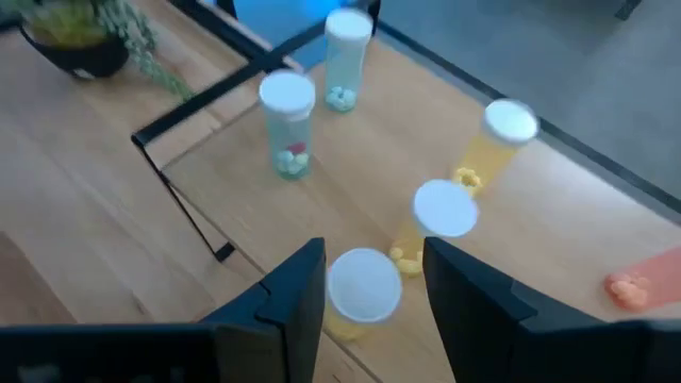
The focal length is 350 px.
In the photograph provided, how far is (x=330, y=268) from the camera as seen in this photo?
0.12 meters

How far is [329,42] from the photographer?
19.6 cm

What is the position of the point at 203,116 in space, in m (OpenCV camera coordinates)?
(-0.174, -0.092, 0.416)

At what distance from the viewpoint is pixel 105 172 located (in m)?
0.36

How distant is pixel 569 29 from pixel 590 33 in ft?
0.42

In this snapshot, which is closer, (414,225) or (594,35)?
(414,225)

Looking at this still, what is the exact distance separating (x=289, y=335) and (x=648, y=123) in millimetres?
2376

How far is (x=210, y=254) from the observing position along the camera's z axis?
33.3cm

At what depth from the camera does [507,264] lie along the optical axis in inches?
7.81

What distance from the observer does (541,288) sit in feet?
0.63

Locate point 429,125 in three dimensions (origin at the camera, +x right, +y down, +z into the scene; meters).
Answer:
(0.058, -0.048, 0.245)

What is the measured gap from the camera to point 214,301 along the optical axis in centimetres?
31.3

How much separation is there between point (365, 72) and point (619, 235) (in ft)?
0.67

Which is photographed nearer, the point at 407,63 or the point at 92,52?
the point at 407,63

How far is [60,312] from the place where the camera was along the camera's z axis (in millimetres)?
294

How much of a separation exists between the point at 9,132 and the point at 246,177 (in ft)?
1.18
